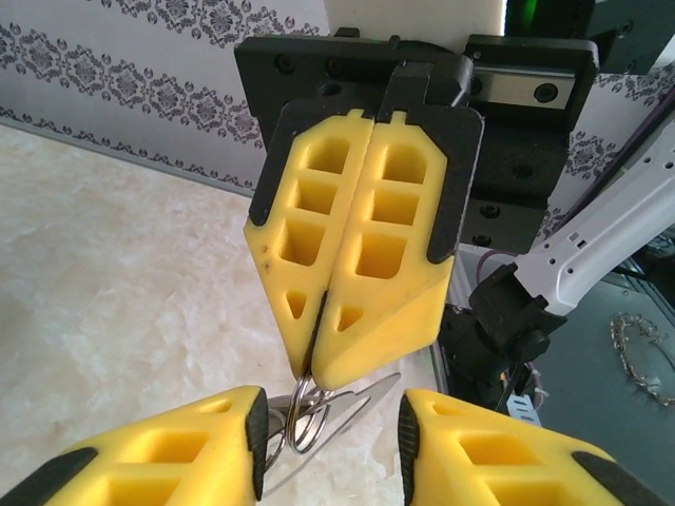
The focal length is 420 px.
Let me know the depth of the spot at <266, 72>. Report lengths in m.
0.128 m
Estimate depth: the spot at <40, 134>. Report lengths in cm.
59.8 cm
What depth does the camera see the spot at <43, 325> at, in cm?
38.1 cm
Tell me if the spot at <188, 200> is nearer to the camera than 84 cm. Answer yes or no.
Yes
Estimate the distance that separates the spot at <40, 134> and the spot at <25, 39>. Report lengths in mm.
128 mm
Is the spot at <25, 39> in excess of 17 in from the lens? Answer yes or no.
Yes
